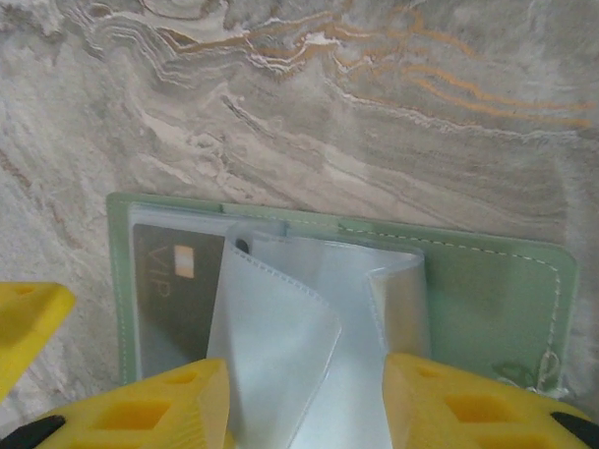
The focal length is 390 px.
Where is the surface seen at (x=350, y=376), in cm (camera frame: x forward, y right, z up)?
(10.8, 1.5, -4.3)

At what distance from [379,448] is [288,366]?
0.035 meters

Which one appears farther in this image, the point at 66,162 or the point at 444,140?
the point at 66,162

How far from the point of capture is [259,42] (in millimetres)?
123

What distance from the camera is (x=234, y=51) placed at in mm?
128

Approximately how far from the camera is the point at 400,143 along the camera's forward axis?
0.102 m

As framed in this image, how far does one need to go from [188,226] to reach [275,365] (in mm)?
55

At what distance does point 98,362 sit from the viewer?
0.192m

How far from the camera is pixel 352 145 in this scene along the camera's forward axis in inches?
4.30

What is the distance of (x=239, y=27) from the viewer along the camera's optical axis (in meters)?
0.126

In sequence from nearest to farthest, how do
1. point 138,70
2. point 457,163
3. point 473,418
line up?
point 473,418 < point 457,163 < point 138,70

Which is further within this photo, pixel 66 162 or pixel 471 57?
pixel 66 162

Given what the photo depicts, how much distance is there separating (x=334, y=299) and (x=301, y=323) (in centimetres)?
1.2

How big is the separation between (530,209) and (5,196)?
10.55 inches

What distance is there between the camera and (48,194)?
0.201 metres

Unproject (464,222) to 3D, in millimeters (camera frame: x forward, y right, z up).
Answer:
(96, 41, 0)

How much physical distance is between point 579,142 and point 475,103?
24mm

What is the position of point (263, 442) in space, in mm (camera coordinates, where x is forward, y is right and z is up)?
(118, -11, -68)

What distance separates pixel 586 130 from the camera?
3.18 inches

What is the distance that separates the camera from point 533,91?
0.279 ft

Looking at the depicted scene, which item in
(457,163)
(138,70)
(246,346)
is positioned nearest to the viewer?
(457,163)

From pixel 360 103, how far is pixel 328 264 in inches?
1.82

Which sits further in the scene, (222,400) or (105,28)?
(105,28)
